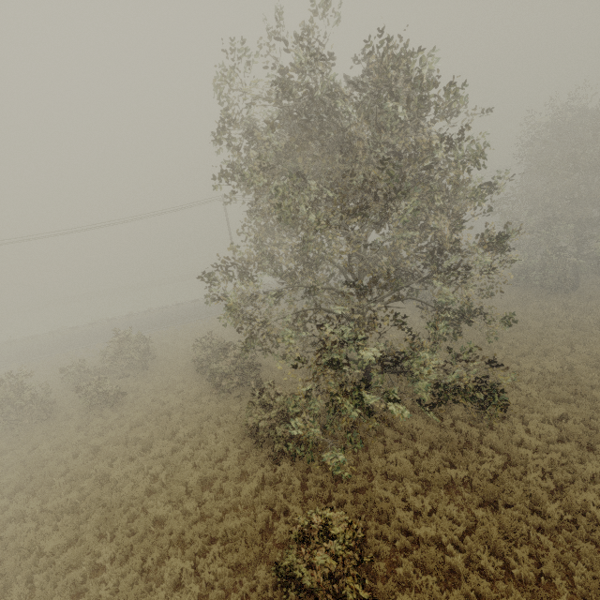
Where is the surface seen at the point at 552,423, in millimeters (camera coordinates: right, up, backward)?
(9955, -4857, -11820)

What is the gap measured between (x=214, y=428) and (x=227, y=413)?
1.03 m

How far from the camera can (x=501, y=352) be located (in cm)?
1705

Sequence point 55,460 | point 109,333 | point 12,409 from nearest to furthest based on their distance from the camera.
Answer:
1. point 55,460
2. point 12,409
3. point 109,333

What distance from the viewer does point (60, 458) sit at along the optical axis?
1423 centimetres

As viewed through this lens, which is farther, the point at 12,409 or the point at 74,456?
the point at 12,409

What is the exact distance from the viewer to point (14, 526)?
1069 cm

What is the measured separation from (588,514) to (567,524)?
614 millimetres

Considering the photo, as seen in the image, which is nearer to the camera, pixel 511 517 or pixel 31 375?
pixel 511 517

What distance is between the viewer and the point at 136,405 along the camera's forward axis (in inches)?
704

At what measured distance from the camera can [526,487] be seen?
902 cm

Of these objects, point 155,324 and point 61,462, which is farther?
point 155,324

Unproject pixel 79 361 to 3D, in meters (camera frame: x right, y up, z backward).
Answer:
(-15.36, -4.27, -20.88)

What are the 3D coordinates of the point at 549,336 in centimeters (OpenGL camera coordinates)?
(1513, -219, -1817)

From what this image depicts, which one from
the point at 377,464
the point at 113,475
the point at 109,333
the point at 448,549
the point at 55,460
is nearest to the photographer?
the point at 448,549

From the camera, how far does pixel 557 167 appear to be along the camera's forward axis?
22781 mm

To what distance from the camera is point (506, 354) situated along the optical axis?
17.5 meters

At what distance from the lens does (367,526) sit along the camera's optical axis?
30.0 feet

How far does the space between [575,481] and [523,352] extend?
924 centimetres

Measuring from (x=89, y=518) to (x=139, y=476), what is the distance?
1877mm
